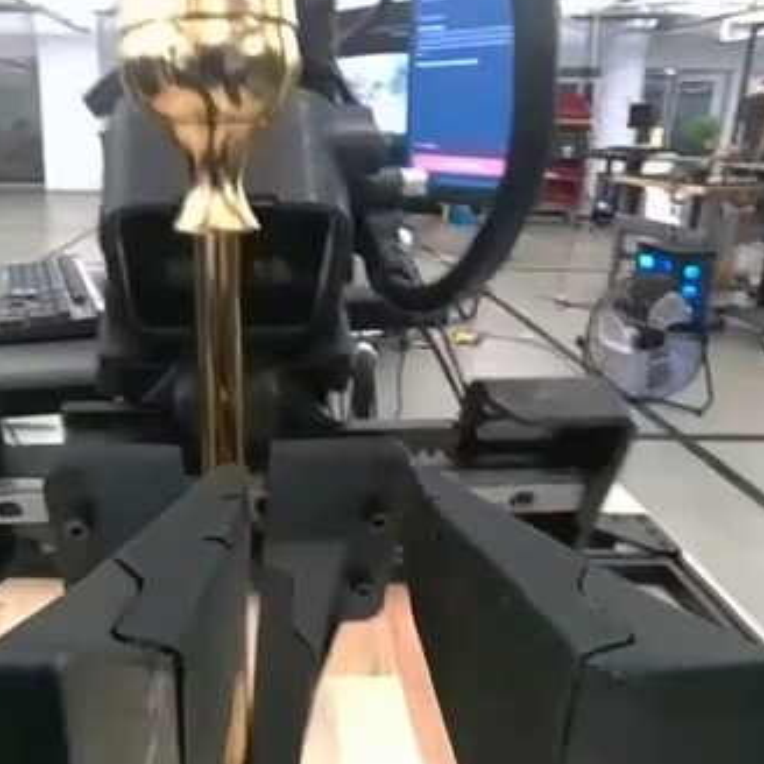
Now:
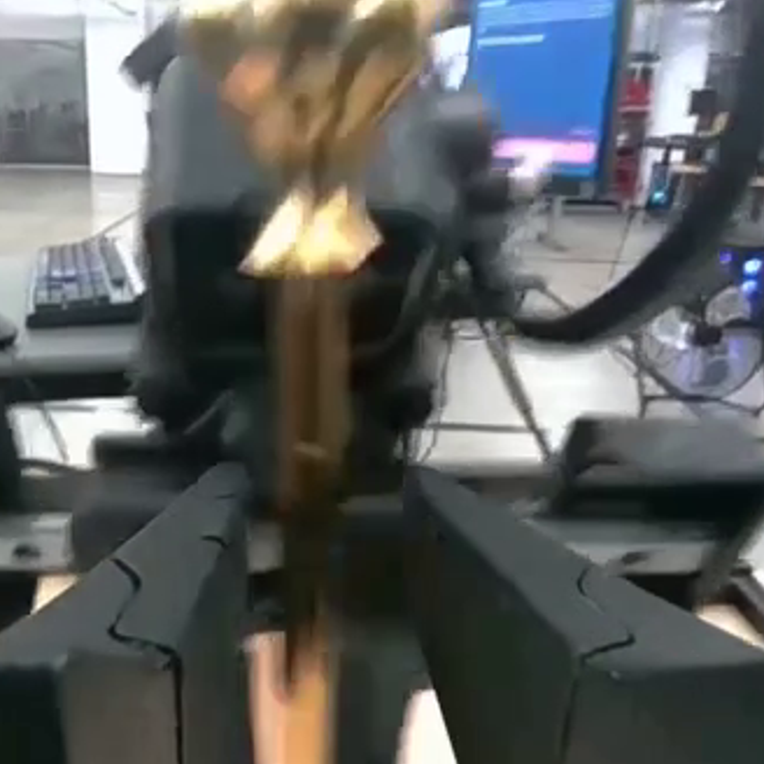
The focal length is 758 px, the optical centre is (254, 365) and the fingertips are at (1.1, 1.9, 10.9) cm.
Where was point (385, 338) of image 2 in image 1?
[308, 319]
